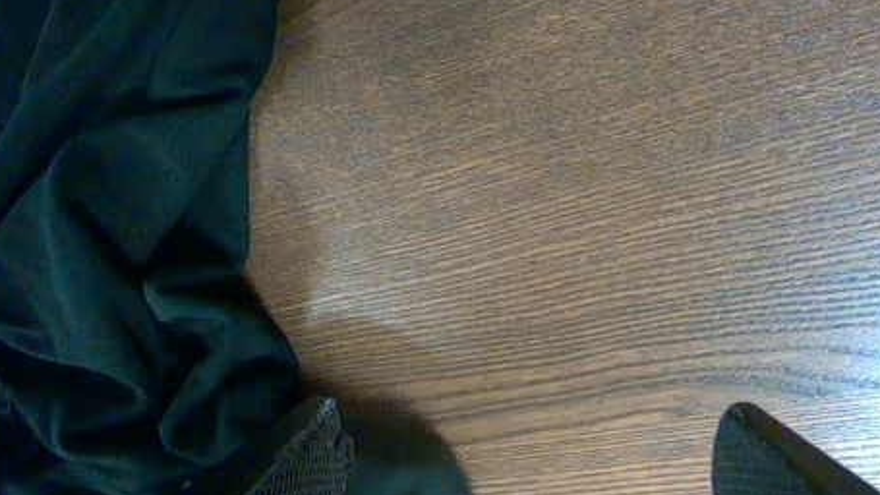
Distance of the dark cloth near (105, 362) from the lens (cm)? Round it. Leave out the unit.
25
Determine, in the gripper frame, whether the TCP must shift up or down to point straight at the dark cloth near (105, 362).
down
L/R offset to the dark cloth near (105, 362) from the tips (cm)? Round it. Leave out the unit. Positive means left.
17
